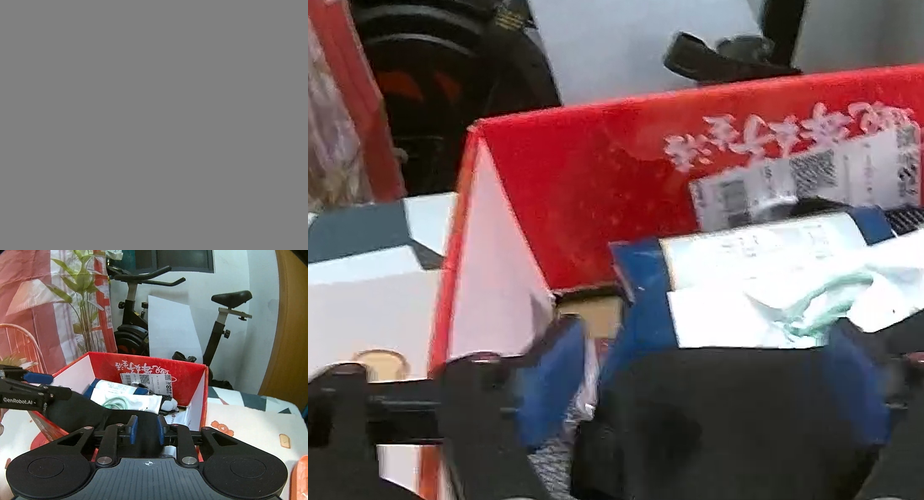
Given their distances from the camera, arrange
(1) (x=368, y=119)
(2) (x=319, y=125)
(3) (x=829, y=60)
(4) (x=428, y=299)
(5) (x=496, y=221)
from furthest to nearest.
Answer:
(3) (x=829, y=60) > (1) (x=368, y=119) > (2) (x=319, y=125) > (4) (x=428, y=299) > (5) (x=496, y=221)

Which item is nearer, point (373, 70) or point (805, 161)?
point (805, 161)

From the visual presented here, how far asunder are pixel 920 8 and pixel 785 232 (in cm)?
93.7

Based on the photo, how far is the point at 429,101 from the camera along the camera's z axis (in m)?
0.915

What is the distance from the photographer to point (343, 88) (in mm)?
712

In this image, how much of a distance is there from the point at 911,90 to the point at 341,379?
0.996ft

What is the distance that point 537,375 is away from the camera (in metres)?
0.104

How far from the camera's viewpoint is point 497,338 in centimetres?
25.1

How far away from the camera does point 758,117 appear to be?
0.305 metres

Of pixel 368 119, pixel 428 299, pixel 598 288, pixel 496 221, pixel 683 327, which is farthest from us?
pixel 368 119

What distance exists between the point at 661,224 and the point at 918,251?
13.9cm

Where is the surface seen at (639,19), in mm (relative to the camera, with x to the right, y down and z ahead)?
(26, -311, 819)

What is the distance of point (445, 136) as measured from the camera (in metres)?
0.952

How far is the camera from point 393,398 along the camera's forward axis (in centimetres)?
9.7

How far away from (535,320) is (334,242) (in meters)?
0.241

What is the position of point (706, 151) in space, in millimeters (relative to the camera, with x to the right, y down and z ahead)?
(45, -50, 315)

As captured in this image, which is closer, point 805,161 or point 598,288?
point 805,161

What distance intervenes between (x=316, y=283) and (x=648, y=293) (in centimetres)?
28.7

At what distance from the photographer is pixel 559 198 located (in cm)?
32.6

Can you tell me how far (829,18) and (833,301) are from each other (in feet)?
3.541

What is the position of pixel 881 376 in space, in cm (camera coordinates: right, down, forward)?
(4.5, 2.3, 10.0)

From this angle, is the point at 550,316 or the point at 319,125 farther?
the point at 319,125

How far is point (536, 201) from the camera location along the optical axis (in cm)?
32.6
